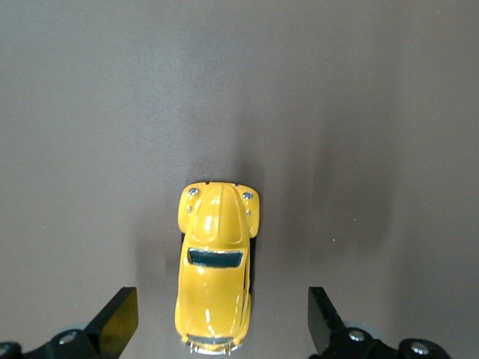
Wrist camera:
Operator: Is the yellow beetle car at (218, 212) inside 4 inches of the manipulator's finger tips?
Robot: yep
